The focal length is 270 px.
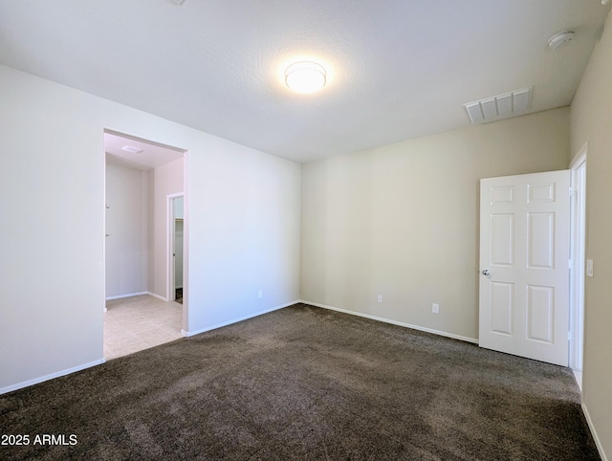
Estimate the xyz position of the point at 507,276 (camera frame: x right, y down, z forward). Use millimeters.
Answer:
(2311, 533, 3115)

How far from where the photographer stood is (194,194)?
3.65 metres

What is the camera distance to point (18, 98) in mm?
2373

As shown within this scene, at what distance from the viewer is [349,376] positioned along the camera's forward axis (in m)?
2.60

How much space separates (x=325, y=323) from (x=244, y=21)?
12.2 feet

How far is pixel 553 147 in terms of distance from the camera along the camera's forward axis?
2975 mm

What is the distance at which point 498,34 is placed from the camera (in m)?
1.87

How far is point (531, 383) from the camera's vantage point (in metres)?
2.48

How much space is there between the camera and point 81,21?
1.80 m

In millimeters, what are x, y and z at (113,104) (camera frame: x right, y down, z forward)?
(-2056, -1342, 2895)

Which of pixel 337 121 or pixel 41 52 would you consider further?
pixel 337 121

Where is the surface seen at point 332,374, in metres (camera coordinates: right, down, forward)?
(0.26, 1.40, 2.63)

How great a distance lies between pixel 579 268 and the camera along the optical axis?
2.76m

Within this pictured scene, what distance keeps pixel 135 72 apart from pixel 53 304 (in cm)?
225

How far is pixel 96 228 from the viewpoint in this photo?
2799 mm

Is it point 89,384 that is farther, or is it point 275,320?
point 275,320

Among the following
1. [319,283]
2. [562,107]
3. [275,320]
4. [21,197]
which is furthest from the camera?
[319,283]

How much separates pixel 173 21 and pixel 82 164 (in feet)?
5.86

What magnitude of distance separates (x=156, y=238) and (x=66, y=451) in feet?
15.3

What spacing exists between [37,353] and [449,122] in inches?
194

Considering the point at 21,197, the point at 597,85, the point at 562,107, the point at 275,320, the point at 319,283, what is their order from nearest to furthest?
the point at 597,85
the point at 21,197
the point at 562,107
the point at 275,320
the point at 319,283

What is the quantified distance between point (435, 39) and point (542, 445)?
110 inches
